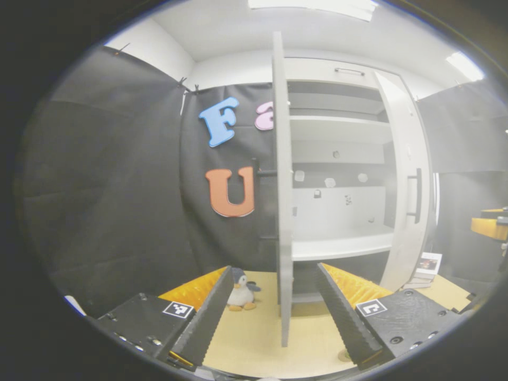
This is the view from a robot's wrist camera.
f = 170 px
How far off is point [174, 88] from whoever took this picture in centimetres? Somewhere near 76.8 cm.
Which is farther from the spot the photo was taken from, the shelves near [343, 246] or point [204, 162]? Point [204, 162], it's more distant.
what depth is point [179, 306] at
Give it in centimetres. I'd estimate 6.7 cm.
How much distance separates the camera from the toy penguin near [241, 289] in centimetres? Roughly 58.9 cm.
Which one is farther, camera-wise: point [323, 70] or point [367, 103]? It's point [367, 103].
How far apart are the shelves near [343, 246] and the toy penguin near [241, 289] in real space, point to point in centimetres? 45.7 cm
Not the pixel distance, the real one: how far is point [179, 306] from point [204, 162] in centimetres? Close to 99.6 cm.
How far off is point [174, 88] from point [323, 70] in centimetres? It's about 85.2 cm.
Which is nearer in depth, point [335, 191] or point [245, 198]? Point [335, 191], I think.
